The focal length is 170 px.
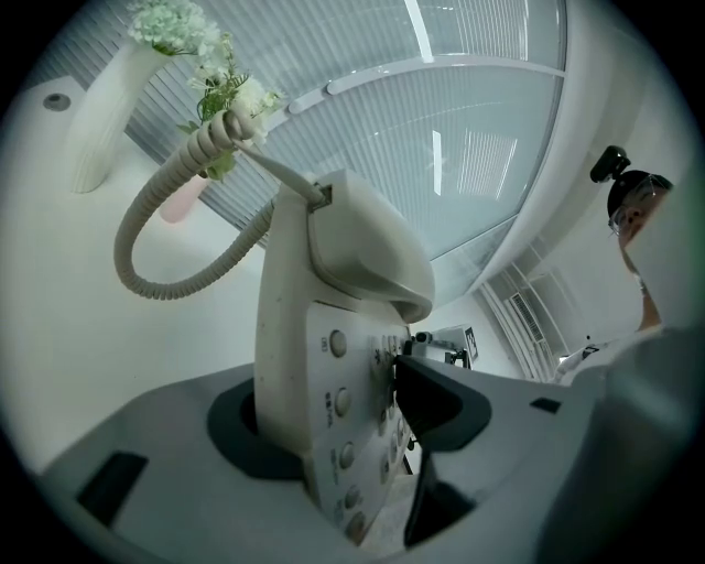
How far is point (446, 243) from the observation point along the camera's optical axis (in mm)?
1028

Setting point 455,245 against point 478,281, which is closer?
point 455,245

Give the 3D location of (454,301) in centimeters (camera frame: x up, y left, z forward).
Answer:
(-43.2, -211.9, 316.2)

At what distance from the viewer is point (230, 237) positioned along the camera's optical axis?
14.95 inches

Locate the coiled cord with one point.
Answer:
[127, 249]

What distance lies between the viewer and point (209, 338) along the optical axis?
231 mm

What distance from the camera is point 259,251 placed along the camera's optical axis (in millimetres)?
485

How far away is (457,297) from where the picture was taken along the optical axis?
3161 mm

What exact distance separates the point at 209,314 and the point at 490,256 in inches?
95.13

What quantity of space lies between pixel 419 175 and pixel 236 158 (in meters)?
0.60

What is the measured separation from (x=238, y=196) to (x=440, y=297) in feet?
8.65

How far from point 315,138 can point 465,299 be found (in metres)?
3.83

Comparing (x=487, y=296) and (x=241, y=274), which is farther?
(x=487, y=296)

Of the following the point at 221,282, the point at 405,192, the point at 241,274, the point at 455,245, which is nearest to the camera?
the point at 221,282

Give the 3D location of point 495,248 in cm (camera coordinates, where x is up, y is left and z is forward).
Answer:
(36.0, -157.6, 150.2)

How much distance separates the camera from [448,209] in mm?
754

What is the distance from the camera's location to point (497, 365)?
8.633 feet

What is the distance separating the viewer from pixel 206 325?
23.5cm

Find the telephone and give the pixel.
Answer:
[320,351]
